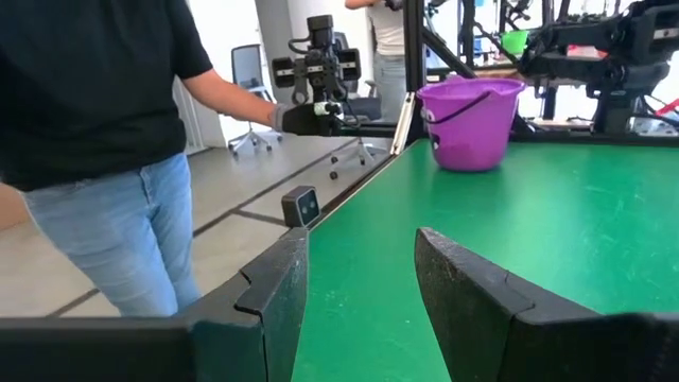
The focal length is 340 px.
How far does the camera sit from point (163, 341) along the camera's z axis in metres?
0.035

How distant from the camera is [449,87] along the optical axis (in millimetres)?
631

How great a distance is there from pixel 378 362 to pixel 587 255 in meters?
0.244

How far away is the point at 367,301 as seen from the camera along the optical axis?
0.322 m

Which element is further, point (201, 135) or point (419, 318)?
point (201, 135)

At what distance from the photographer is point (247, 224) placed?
246.2cm

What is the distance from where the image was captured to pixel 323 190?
284.1cm

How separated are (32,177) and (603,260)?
80.2cm

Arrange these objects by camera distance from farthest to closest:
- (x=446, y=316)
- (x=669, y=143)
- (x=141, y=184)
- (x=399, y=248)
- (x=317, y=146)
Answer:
(x=317, y=146) > (x=141, y=184) > (x=669, y=143) > (x=399, y=248) > (x=446, y=316)

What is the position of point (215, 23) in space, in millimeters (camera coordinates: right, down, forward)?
(-1364, -1843, 3792)

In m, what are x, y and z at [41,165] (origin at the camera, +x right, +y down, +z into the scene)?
(-0.484, -0.041, 0.555)

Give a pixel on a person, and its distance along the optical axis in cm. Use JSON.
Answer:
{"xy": [106, 138], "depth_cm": 59.9}

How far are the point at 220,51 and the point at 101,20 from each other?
3730 mm

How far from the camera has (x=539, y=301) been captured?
0.205 ft

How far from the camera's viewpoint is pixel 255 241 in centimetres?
221.5

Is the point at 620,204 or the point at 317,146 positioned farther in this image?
the point at 317,146

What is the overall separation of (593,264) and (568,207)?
0.398 ft

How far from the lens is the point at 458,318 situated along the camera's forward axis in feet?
0.254
